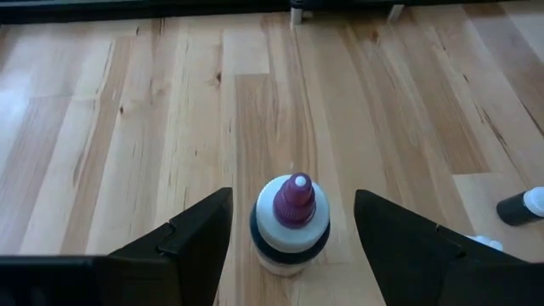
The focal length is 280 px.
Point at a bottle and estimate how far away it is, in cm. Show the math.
Location: (520, 209)
Edge pixels: (518, 194), (528, 221)
Size in the image = sqrt((528 - 518)**2 + (221 - 194)**2) = 29 px
Real size ~ 1.9 cm
Distance from the camera = focal length * real size / size in the image = 280 * 1.9 / 29 = 18.3 cm
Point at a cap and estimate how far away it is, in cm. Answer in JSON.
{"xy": [295, 195], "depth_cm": 8.8}
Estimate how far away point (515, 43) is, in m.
0.276
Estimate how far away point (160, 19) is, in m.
0.294
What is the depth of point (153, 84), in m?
0.251
